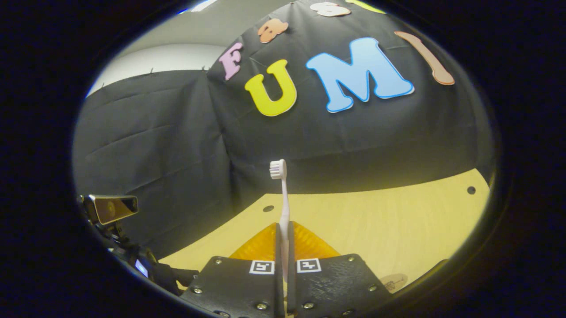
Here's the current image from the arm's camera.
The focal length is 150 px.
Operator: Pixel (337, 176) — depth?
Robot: 0.593 m
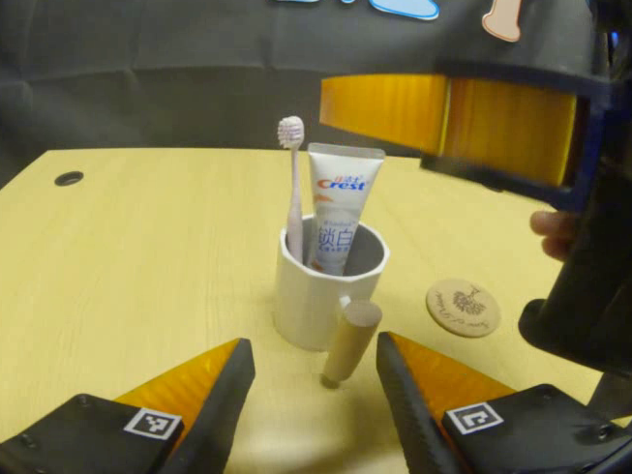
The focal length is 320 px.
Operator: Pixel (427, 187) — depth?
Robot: 0.645 m
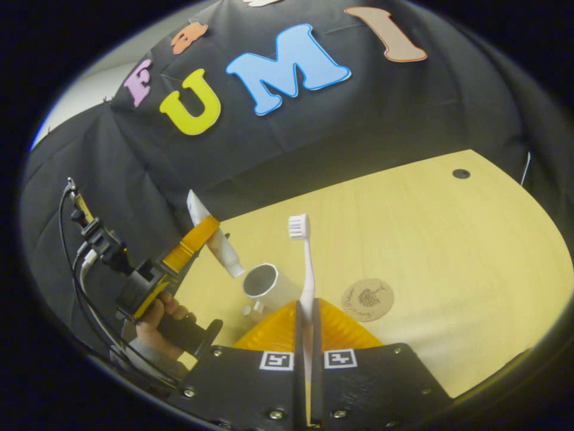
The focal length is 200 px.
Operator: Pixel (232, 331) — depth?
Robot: 0.324 m
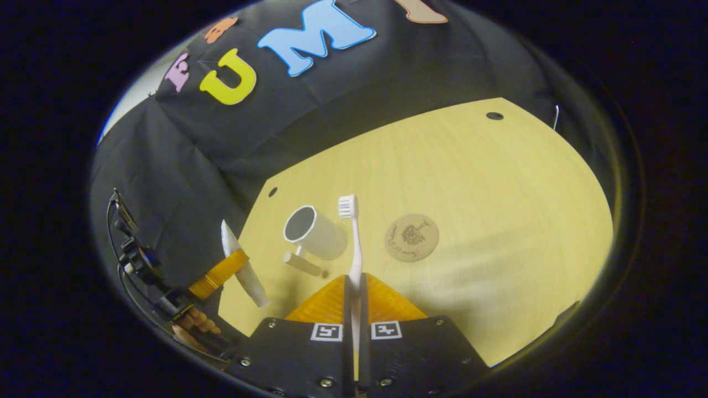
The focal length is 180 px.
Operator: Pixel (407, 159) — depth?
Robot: 0.404 m
